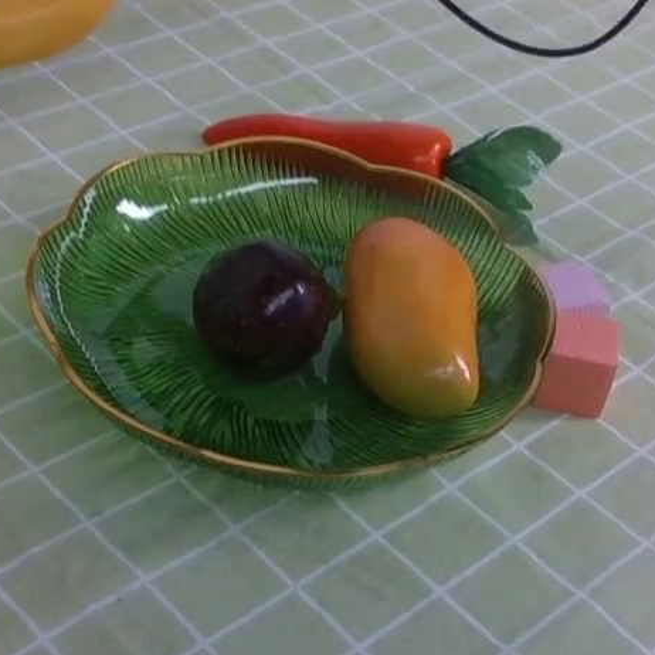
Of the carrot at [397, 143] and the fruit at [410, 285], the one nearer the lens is the fruit.
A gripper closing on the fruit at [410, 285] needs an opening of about 2.3 inches.
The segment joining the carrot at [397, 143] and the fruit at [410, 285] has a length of 6.3 inches.
